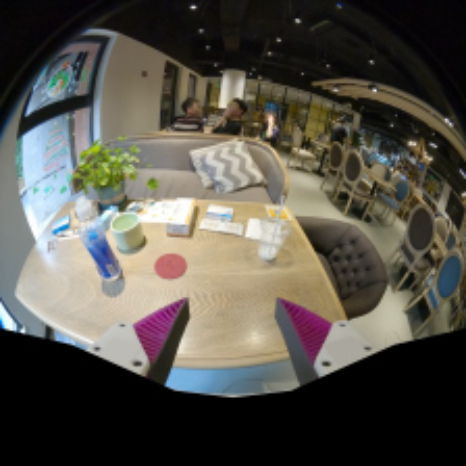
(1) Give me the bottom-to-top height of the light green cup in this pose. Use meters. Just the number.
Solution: 0.078
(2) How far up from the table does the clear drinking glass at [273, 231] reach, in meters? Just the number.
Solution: 0.110
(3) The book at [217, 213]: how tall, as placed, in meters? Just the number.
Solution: 0.025
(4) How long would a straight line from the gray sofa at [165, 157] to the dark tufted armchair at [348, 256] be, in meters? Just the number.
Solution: 1.575
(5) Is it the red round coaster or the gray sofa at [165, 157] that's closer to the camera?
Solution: red round coaster
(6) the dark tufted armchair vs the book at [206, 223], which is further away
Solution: dark tufted armchair
